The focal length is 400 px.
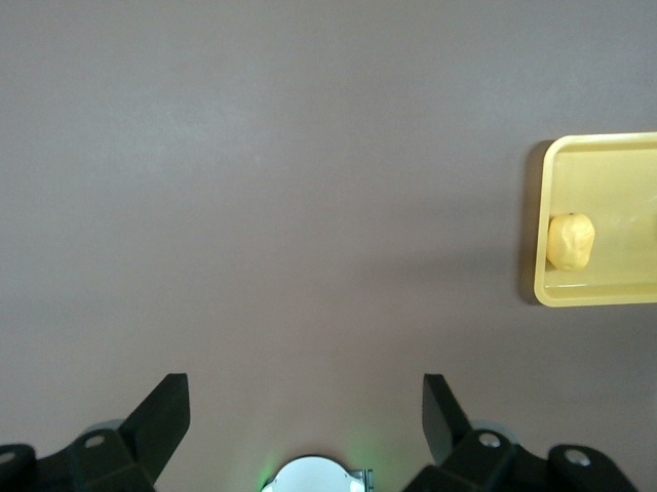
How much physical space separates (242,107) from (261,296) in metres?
0.293

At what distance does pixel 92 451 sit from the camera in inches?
3.94

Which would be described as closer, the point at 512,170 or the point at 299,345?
the point at 512,170

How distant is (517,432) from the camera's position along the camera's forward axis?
0.699 metres

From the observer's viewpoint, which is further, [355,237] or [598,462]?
[355,237]

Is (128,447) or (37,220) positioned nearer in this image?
(128,447)

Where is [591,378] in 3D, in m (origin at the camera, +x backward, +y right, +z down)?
(-0.678, 0.448, 0.221)

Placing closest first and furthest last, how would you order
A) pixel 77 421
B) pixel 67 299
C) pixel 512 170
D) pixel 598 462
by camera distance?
pixel 598 462, pixel 512 170, pixel 67 299, pixel 77 421

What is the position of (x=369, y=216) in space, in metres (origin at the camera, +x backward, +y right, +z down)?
(-0.619, 0.058, -0.052)

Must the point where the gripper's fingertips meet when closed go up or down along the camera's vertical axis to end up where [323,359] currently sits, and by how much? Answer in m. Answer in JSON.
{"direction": "down", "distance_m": 0.121}

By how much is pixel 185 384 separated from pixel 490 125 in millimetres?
583

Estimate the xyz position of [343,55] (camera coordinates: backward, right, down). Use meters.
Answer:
(-0.570, 0.017, -0.280)

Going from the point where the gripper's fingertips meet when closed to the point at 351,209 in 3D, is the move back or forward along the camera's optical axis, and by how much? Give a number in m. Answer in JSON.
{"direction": "forward", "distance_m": 0.452}

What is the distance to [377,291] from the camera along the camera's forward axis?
0.644 metres

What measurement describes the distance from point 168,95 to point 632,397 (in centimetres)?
90.8

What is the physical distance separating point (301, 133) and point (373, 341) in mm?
353

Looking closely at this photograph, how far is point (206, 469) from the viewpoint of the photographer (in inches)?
28.19

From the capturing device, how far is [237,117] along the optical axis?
1.925ft

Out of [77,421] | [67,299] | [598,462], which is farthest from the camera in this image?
[77,421]

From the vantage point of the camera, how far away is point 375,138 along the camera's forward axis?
0.595 metres

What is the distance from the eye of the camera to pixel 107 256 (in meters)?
0.632

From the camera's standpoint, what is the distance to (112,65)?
57.2cm

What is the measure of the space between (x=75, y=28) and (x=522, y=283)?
774 mm

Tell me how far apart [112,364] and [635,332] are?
88.5 cm

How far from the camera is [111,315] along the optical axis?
65.2 cm

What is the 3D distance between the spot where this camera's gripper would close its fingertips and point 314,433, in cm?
59.5

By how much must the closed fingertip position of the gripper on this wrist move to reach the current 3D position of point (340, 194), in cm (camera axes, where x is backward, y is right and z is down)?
(-44.7, 2.4, -14.8)
